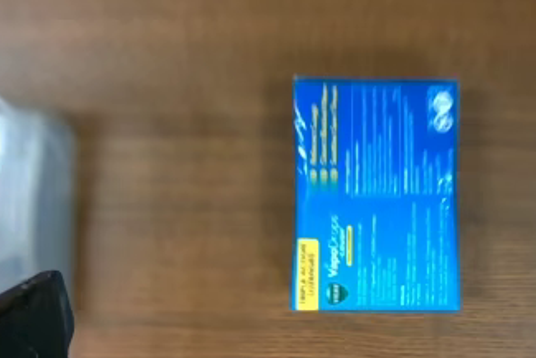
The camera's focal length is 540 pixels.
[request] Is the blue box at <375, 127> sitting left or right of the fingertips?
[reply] right
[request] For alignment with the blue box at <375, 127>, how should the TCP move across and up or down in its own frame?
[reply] right: 16 mm, then down: 48 mm
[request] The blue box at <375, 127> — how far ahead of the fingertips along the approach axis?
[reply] 161 mm
